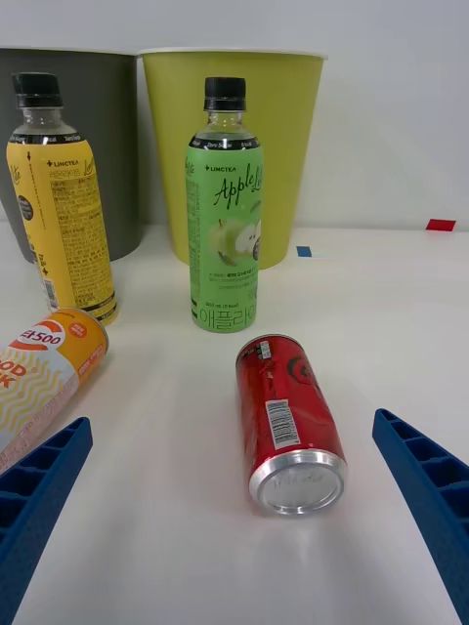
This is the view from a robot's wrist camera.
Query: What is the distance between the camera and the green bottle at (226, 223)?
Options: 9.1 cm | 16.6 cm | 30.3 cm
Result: 30.3 cm
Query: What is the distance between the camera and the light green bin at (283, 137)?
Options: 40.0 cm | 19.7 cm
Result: 40.0 cm
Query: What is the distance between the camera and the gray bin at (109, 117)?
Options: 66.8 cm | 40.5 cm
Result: 40.5 cm
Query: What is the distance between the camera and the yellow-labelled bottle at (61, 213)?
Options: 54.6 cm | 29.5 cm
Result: 29.5 cm
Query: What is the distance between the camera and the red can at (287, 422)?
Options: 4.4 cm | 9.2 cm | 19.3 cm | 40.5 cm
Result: 19.3 cm
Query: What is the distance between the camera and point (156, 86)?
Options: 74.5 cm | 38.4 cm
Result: 38.4 cm
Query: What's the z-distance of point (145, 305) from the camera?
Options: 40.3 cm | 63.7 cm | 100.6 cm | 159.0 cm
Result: 40.3 cm
